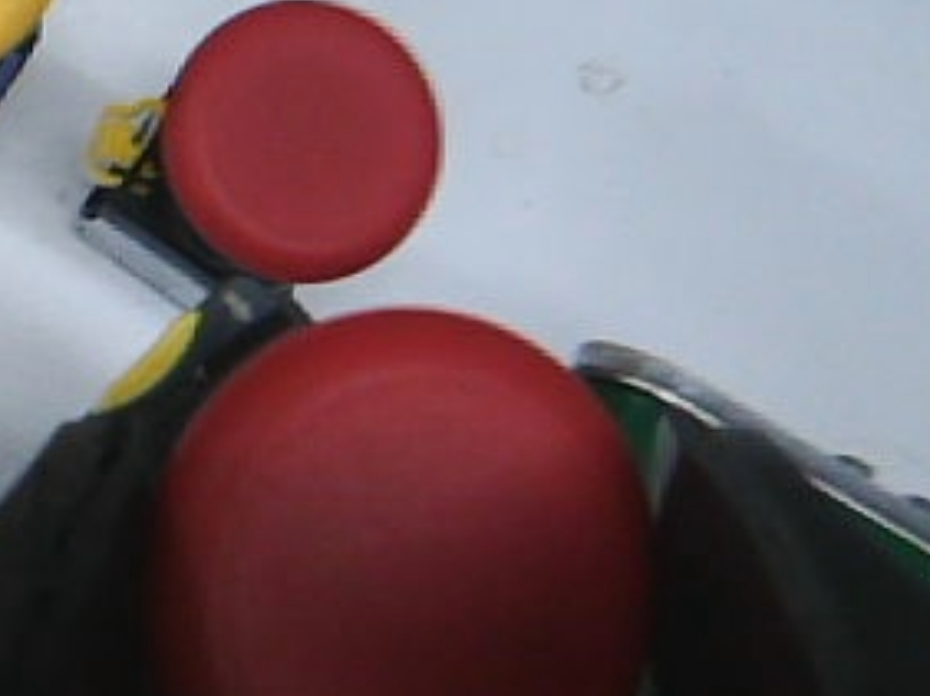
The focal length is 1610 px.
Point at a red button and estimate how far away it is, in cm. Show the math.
Pixel: (403, 519)
Edges: (153, 588), (648, 588)
Apparent size = 648 - 153 = 495 px
True size ≈ 3.5 cm
Depth = focal length * true size / apparent size = 1610 * 3.5 / 495 = 11.4 cm
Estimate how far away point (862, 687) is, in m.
0.08
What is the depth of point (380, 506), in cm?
11.2
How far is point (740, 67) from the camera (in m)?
0.32
